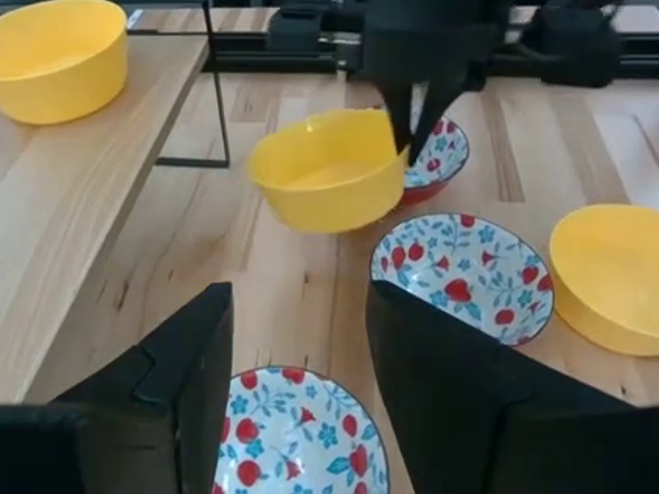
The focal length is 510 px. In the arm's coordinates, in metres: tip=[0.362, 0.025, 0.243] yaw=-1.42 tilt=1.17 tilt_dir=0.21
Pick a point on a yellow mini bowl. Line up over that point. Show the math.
Yellow mini bowl: pixel (325, 166)
Where the gripper would land: (328, 483)
Gap right in the picture ~ 0.020 m
Gap up in the picture ~ 0.266 m
Picture right, in the arm's axes = (cos(yaw), sin(yaw)) = (cos(-1.42), sin(-1.42)) = (0.150, -0.989)
Picture up, in the arm's axes = (-sin(yaw), cos(yaw)) = (0.989, 0.150)
Move = gap right * picture right + gap up * picture up = 0.020 * (0.150, -0.989) + 0.266 * (0.989, 0.150) = (0.266, 0.020) m
Target = tip + move = (0.362, 0.025) + (0.266, 0.020) = (0.628, 0.045) m
Length of the move = sqrt(0.266**2 + 0.020**2) = 0.267 m
Lined up before the move (within 0.02 m)? 0.267 >= 0.02, so no
